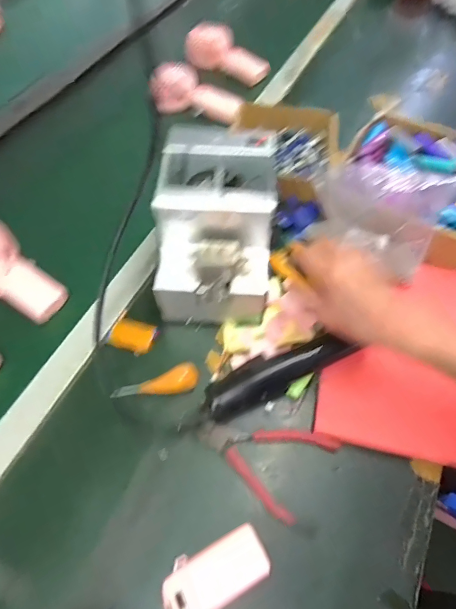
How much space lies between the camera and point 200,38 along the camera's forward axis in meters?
0.773

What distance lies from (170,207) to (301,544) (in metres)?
0.350

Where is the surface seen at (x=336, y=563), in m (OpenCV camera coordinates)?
(0.102, 0.242, 0.347)

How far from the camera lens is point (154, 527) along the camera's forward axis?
364mm

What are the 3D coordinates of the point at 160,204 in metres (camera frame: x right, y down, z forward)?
(-0.068, -0.101, 0.382)

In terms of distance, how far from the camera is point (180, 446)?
39.9 cm

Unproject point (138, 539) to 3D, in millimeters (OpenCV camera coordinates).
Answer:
(-86, 225, 357)

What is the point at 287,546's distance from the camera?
0.350 metres

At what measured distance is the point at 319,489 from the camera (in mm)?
376

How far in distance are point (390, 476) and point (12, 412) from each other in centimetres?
41.7

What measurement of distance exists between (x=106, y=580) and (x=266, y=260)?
0.343 m

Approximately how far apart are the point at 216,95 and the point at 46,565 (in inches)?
27.31

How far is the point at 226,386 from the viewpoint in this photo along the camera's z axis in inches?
15.91

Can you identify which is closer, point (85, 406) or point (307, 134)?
point (85, 406)

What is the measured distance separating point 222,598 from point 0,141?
2.544 ft

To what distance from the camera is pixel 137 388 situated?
0.423 metres

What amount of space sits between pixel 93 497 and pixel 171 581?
10.5 cm

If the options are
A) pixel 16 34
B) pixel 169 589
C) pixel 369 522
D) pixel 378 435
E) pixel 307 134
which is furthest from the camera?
pixel 16 34

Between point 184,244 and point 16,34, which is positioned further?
point 16,34

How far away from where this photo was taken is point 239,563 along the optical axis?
13.33 inches

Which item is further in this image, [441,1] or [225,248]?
[441,1]

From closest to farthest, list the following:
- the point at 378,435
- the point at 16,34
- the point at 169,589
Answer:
the point at 169,589 → the point at 378,435 → the point at 16,34

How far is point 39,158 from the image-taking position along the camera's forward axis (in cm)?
72.5
